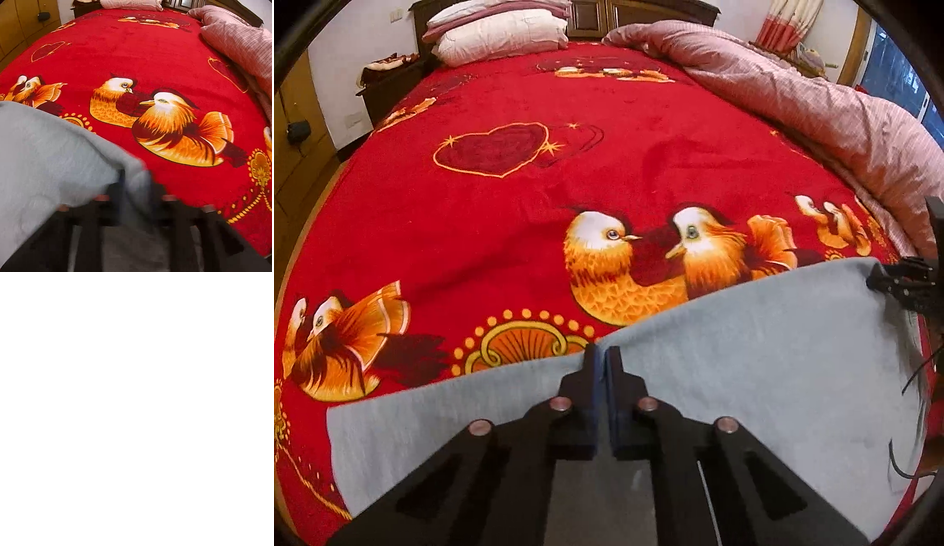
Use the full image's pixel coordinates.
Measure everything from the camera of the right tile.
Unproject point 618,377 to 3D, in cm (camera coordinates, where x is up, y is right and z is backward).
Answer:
(-3.6, 0.8, -9.8)

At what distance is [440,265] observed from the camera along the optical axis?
0.141m

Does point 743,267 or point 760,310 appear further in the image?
point 743,267

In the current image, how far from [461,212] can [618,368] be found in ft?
0.538

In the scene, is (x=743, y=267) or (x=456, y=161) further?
(x=456, y=161)

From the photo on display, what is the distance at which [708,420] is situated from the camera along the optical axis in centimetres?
10.9

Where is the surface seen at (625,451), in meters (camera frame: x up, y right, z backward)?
(-0.051, 0.009, -0.067)

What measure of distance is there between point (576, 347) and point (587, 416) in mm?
53

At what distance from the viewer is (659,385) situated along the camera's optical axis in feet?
0.390

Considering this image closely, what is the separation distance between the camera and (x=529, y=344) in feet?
0.418

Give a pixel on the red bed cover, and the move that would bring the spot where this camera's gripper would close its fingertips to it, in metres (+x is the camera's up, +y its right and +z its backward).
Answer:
(609, 167), offset (0.142, 0.010, -0.083)

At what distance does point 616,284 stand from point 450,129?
0.343 meters

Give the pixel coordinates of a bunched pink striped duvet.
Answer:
(818, 109)

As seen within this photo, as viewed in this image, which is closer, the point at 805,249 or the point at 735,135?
the point at 805,249

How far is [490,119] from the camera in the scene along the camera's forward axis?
28.7 cm

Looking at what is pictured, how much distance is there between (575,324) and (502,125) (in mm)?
290

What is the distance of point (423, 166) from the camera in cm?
22.0

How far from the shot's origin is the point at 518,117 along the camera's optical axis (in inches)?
11.36

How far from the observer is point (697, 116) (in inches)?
12.81
